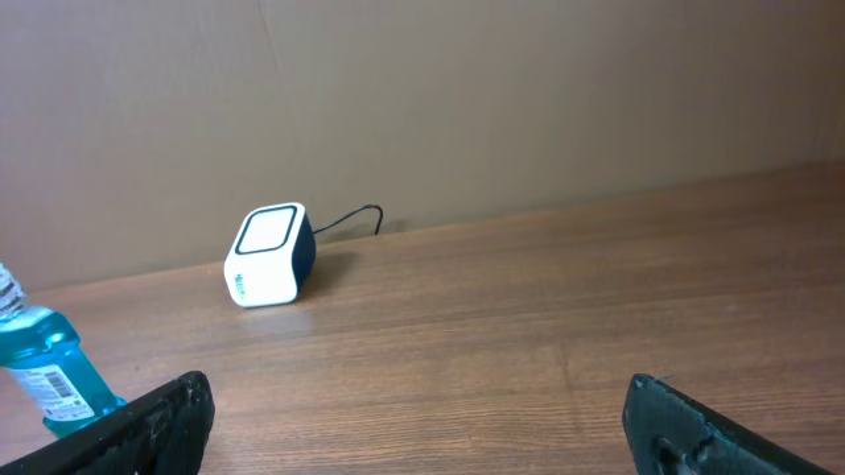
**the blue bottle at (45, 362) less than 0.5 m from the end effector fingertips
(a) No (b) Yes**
b

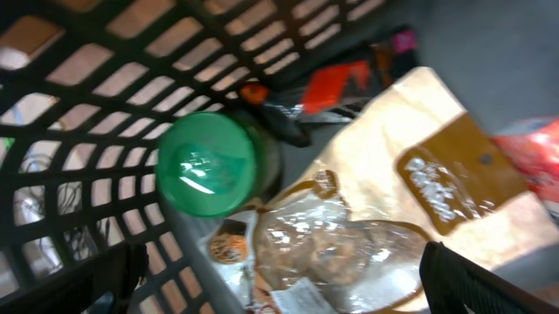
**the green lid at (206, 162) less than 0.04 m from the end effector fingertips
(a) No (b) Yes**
a

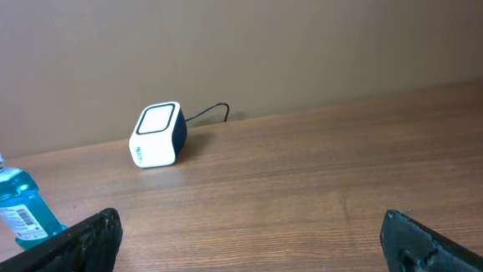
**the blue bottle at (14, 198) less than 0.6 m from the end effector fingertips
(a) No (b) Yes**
b

